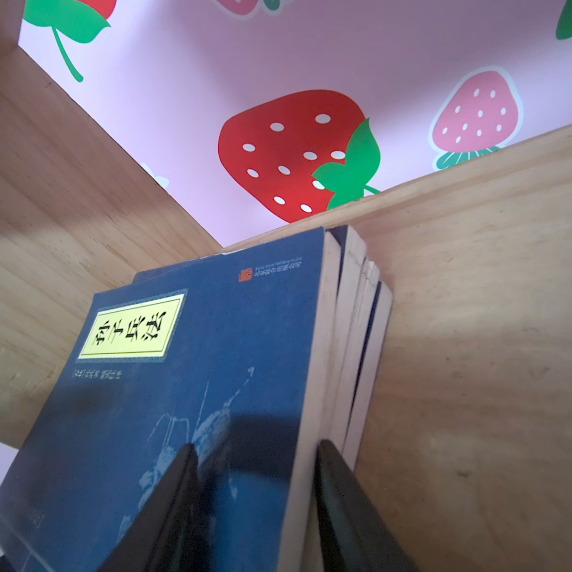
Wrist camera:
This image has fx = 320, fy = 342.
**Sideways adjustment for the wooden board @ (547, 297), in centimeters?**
Right: 9 centimeters

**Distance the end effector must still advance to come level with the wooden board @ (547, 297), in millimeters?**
26 millimeters

